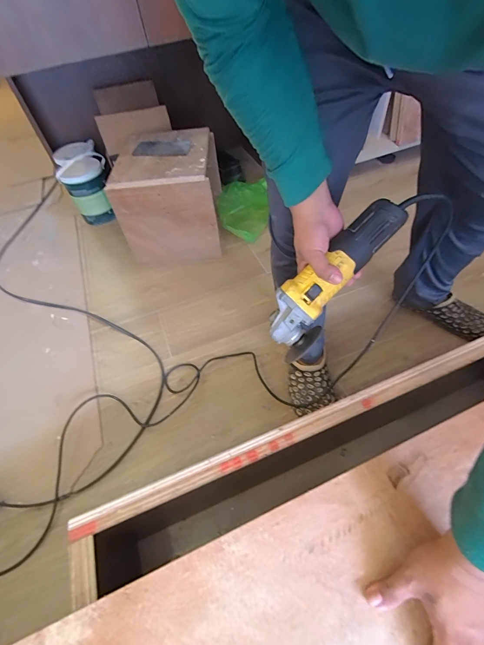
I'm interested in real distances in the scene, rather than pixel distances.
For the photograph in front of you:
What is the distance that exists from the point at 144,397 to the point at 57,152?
45.64 inches

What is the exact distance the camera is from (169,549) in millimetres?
627

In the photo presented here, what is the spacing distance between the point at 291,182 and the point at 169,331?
0.660m

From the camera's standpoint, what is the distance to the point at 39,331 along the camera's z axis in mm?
1015

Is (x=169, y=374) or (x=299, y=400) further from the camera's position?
(x=169, y=374)

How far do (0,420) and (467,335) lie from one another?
4.223 feet

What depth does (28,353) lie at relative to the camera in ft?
3.179

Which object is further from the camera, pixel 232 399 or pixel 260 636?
pixel 232 399

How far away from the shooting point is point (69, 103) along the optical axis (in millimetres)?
1265

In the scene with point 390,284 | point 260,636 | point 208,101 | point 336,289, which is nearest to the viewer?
point 260,636

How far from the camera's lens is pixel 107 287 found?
111.8cm

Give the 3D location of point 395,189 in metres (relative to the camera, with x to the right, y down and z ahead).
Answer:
(0.677, -0.589, 1.357)

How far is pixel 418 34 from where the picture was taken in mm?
236

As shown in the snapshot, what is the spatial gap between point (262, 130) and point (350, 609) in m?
0.581

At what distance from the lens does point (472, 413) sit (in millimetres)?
469

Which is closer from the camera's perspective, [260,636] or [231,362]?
[260,636]

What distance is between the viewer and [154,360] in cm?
91.1

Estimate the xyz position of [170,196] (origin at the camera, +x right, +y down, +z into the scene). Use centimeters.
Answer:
(-22.4, -39.3, 95.9)

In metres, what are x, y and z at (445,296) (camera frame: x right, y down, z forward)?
(0.563, -0.073, 0.849)

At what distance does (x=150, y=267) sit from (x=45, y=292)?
0.376 m

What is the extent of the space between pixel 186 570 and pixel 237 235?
103.6cm

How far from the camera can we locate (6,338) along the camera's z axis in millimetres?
1016

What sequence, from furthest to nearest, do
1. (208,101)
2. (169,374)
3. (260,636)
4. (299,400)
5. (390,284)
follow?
(208,101) → (390,284) → (169,374) → (299,400) → (260,636)
